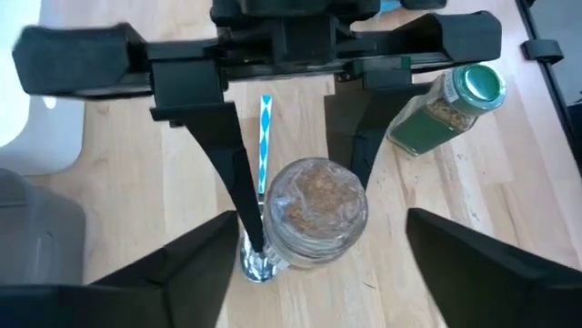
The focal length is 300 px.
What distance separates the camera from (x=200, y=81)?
10.4 cm

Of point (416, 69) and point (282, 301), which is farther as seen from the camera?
point (282, 301)

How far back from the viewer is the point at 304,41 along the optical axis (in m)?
0.103

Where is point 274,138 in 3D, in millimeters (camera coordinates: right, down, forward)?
(-19, -28, 297)

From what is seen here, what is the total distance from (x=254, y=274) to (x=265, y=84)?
18.8cm

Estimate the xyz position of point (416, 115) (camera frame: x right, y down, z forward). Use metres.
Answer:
(0.110, -0.046, 0.261)

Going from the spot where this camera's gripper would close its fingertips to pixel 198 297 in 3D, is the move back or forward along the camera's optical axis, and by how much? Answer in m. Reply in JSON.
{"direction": "back", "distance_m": 0.037}

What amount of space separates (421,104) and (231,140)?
201 millimetres

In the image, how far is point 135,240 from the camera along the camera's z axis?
25.3 cm

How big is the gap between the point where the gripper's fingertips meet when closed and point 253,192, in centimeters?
3.4

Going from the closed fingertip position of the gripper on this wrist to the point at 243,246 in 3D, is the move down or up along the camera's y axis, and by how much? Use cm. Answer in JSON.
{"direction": "down", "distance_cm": 4.9}

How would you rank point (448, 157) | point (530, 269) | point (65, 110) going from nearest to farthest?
point (530, 269) < point (65, 110) < point (448, 157)

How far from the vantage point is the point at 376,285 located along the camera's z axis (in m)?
0.277

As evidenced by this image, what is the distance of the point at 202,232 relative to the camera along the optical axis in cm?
8.4

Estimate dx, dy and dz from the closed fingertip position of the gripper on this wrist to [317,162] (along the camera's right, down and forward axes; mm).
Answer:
(0, -21, 7)

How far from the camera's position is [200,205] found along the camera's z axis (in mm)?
269

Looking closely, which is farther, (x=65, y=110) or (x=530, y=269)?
(x=65, y=110)

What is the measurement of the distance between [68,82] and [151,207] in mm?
194

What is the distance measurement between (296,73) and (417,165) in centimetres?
23.1

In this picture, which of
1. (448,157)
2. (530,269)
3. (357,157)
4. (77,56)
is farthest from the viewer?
(448,157)

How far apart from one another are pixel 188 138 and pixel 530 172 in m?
0.379

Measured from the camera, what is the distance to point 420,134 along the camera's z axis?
277 mm

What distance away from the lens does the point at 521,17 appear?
397mm

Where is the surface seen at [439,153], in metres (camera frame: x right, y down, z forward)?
(0.161, -0.015, 0.323)

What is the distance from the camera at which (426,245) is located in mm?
92

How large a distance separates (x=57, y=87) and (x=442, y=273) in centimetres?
12.6

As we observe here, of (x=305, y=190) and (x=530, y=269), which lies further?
(x=305, y=190)
